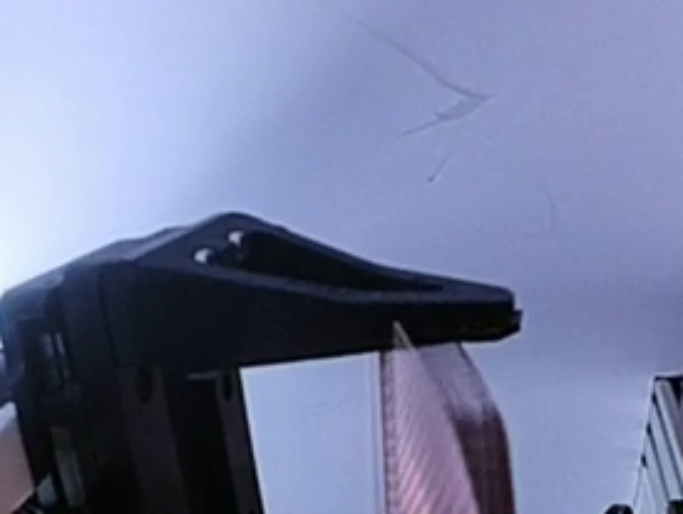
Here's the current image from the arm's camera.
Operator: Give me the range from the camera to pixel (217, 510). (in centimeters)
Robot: 20.5 centimeters.
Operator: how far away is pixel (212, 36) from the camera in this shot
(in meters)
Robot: 0.536 meters.
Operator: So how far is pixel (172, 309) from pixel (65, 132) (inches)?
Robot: 18.3 inches.
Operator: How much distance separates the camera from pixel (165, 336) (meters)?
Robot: 0.158 meters.
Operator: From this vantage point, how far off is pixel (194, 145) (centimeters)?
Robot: 57.0 centimeters.
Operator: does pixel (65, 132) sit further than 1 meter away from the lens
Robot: No.
